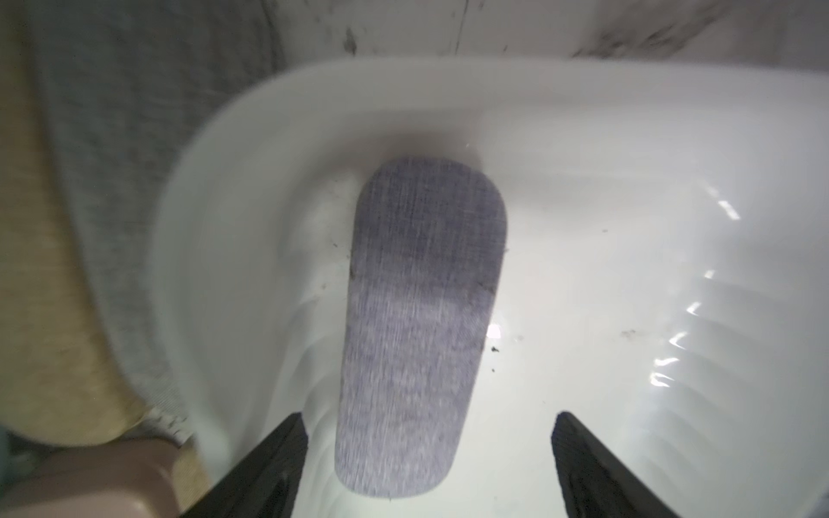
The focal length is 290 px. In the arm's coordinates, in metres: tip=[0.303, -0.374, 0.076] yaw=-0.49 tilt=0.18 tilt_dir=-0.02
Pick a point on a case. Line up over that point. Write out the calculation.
Case: pixel (422, 322)
Where the gripper would land: (413, 374)
Error right in the picture ~ 0.004 m
Error up in the picture ~ 0.022 m
Picture right, in the arm's axes = (cos(yaw), sin(yaw)) = (cos(-0.49), sin(-0.49)) = (0.882, -0.471)
Picture up, in the arm's axes = (-sin(yaw), cos(yaw)) = (0.471, 0.882)
Move = error right * picture right + error up * picture up = 0.004 * (0.882, -0.471) + 0.022 * (0.471, 0.882) = (0.014, 0.018) m
Target = tip + move = (0.303, -0.374) + (0.014, 0.018) = (0.317, -0.356) m
Length of the move = sqrt(0.014**2 + 0.018**2) = 0.023 m
Lined up before moving (within 0.02 m)? 0.023 >= 0.02, so no
